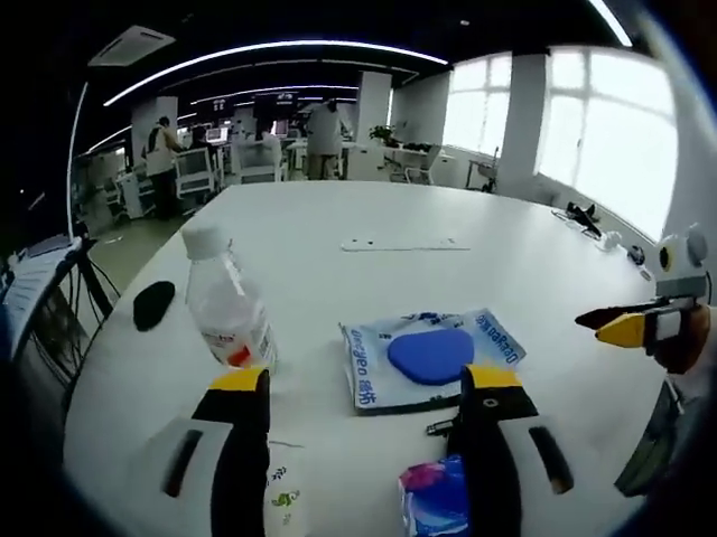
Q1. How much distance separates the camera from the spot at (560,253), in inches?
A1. 22.1 inches

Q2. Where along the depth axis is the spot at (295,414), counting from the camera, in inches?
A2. 7.3 inches

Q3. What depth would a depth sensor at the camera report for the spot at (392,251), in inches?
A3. 18.3 inches

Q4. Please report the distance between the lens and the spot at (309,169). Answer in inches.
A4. 106.1 inches

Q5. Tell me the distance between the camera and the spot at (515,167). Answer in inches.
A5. 93.7 inches

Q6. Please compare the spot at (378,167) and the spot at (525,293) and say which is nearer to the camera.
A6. the spot at (525,293)

